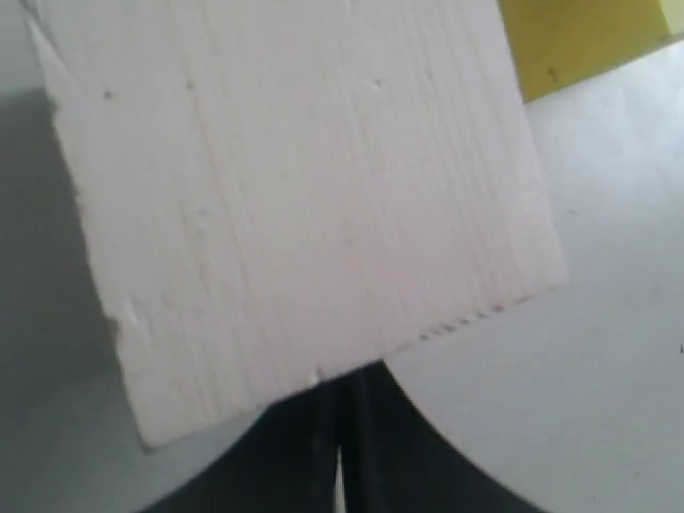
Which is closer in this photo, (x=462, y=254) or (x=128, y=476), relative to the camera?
(x=462, y=254)

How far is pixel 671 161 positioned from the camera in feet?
0.754

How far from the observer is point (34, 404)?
135 millimetres

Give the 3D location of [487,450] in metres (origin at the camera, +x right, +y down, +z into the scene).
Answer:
(0.051, 0.076, 0.184)

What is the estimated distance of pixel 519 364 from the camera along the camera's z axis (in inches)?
7.57

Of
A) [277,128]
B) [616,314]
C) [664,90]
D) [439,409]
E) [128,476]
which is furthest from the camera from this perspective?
[664,90]

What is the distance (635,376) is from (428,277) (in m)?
0.186

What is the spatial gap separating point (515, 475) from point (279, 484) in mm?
153

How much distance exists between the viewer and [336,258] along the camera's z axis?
67 mm

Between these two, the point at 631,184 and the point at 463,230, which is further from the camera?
the point at 631,184

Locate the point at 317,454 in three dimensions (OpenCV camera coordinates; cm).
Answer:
(-0.3, 3.0, 7.2)

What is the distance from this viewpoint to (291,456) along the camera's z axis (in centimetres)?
7.1

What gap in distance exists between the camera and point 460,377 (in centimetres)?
18.2

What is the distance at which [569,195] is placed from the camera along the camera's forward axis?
20.7 centimetres

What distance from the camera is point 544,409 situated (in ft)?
0.639

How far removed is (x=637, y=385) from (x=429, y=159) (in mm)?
192

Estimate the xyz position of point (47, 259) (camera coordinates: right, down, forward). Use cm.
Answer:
(-7.6, 0.7, 13.8)

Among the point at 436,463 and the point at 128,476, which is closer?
the point at 436,463

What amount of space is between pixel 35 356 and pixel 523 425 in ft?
0.519

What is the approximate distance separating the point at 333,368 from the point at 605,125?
0.642ft

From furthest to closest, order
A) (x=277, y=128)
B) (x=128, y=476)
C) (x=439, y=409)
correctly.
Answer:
(x=439, y=409) → (x=128, y=476) → (x=277, y=128)

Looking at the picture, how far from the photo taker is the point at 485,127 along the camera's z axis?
0.237 feet

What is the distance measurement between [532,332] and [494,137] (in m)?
0.142
